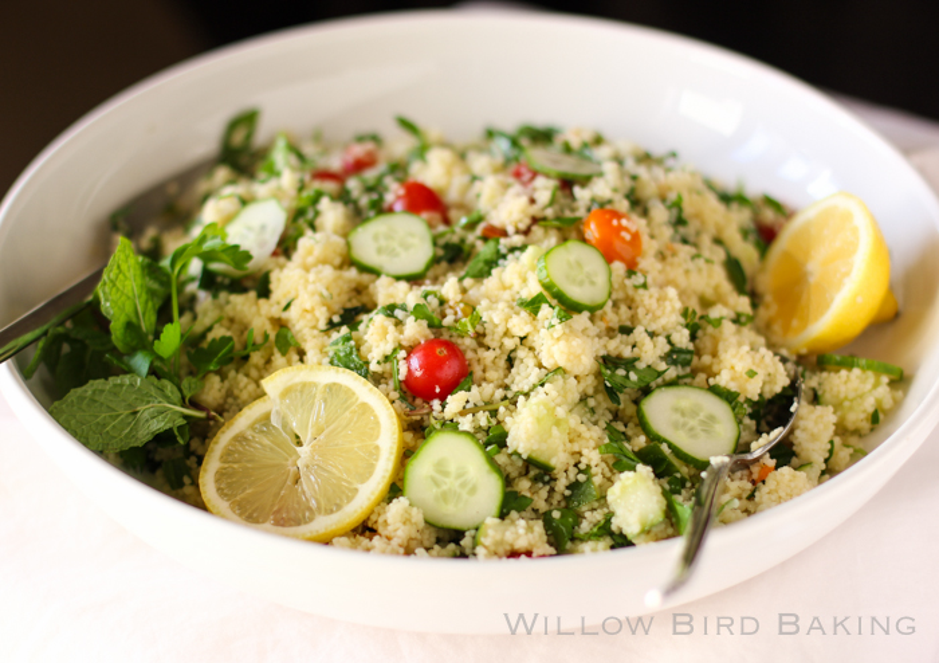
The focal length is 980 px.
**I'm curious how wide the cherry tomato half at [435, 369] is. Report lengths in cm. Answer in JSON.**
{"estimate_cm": 2.0}

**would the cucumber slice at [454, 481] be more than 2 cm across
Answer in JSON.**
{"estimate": true}

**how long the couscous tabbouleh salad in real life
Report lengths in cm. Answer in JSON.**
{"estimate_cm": 28.2}

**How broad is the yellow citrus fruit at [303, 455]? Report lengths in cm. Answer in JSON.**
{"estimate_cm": 6.4}

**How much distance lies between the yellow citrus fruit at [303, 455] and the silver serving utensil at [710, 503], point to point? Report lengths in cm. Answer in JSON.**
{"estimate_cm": 12.1}

